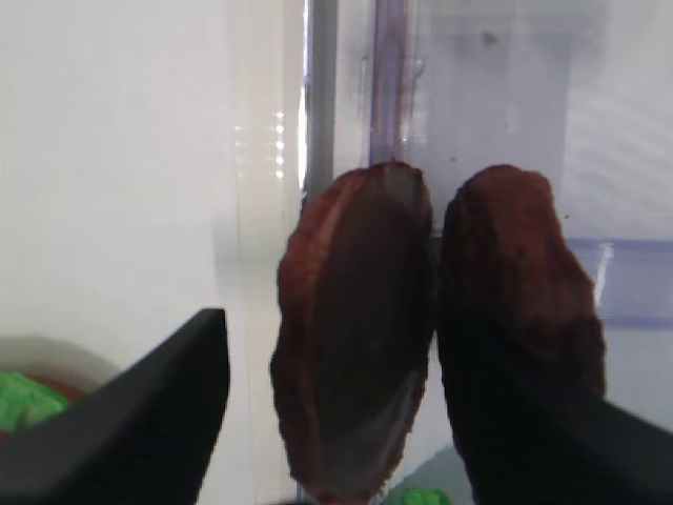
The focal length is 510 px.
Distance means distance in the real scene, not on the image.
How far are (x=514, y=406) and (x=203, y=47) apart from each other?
0.486 ft

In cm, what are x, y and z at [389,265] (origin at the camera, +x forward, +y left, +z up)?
(14.0, -1.4, -0.8)

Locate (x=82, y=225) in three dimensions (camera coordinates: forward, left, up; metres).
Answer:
(0.188, 0.094, 0.004)

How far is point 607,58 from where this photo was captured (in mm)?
174

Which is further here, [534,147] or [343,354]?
[534,147]

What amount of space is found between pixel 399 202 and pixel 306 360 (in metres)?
0.056

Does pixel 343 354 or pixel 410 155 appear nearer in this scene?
pixel 343 354

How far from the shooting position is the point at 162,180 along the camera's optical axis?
0.605 feet

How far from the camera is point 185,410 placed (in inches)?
3.64

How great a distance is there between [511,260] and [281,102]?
0.343 ft

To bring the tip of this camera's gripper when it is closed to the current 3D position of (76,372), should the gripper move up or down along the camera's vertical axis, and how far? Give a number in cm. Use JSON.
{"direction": "down", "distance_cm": 2.8}

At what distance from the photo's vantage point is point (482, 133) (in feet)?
0.591

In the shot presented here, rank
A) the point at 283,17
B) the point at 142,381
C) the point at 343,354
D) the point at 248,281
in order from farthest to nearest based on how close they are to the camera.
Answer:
the point at 248,281 > the point at 283,17 > the point at 343,354 > the point at 142,381

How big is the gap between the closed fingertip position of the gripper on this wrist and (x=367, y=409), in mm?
24

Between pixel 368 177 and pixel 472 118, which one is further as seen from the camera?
pixel 472 118

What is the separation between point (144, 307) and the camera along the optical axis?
0.195 m

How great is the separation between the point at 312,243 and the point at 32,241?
0.132 metres

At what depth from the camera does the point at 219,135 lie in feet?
0.593

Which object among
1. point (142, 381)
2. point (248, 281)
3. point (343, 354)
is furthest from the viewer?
point (248, 281)

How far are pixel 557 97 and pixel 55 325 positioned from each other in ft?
0.660

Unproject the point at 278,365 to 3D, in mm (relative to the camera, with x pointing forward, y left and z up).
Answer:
(112, 13, -28)

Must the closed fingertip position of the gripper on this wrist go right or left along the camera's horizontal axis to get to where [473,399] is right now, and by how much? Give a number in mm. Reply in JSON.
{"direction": "right", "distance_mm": 27}

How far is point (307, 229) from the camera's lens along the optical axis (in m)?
0.115

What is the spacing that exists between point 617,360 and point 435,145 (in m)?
0.110

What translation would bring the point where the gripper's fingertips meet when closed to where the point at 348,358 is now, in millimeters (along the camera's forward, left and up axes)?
(0, -3, -4)

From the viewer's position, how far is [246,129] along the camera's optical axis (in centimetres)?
18.0

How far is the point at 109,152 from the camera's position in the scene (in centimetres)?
18.2
